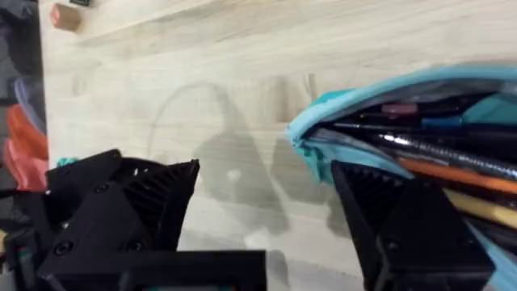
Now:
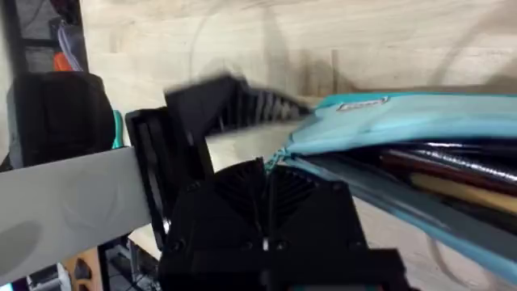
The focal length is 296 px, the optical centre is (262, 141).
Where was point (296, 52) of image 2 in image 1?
[273, 79]
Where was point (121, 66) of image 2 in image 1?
[83, 109]
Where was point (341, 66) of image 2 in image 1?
[318, 89]
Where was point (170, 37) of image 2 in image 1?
[139, 75]
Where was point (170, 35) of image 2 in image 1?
[138, 73]
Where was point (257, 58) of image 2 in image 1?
[231, 88]
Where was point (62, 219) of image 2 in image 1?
out of view
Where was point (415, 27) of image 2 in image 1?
[388, 45]
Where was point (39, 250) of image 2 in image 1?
out of view
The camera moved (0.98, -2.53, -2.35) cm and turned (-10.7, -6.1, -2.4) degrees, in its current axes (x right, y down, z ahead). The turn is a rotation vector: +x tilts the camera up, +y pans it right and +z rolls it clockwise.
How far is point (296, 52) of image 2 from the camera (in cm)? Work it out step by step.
Match in image 1: (273, 79)
Lens distortion: small
Without the rotation = (273, 79) rotated by (10.7, 6.1, 2.4) degrees = (311, 18)
Shift in y = 18 - 52 = -34 px
Pixels from centre = 18 - 141 = -123 px
Depth = (focal length × move down - pixels from centre × move ahead) / shift = (296 × (-2.53) - (-123) × (-2.35)) / (-34) = (-748.88 - 289.05) / (-34) = -1037.93 / (-34) = 30.5 cm
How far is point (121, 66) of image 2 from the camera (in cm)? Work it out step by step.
Match in image 1: (83, 109)
Lens distortion: small
Without the rotation = (83, 109) rotated by (10.7, 6.1, 2.4) degrees = (120, 48)
Shift in y = 48 - 66 = -18 px
Pixels from centre = 48 - 141 = -93 px
Depth = (focal length × move down - pixels from centre × move ahead) / shift = (296 × (-2.53) - (-93) × (-2.35)) / (-18) = (-748.88 - 218.55) / (-18) = -967.43 / (-18) = 53.7 cm
